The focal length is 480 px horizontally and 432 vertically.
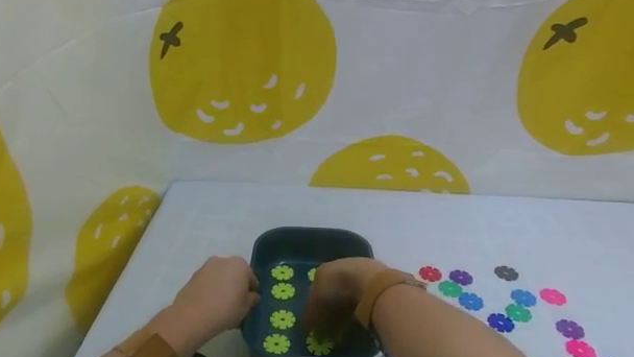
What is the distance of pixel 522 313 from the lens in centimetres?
68.1

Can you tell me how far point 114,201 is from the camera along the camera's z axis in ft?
2.285

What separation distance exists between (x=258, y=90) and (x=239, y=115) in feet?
0.204

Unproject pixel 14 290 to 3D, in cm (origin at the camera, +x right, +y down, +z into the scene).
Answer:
(-32.4, 13.4, 48.9)

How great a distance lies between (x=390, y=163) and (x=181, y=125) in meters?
0.389

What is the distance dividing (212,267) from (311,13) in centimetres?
47.5

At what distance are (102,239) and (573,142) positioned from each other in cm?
79.1

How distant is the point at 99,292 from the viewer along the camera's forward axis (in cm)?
66.3

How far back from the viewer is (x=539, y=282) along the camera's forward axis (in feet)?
2.447

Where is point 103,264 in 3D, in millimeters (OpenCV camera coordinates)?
(-309, 139, 673)

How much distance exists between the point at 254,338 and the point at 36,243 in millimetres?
288

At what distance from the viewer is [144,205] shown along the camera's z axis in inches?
31.55

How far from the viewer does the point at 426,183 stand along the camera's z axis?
933mm

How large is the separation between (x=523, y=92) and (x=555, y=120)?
0.080m

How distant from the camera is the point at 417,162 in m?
0.908

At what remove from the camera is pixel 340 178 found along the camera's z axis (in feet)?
3.014

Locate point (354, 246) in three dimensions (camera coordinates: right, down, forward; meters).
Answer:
(0.051, 0.108, 0.697)

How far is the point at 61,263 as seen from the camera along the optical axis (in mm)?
574
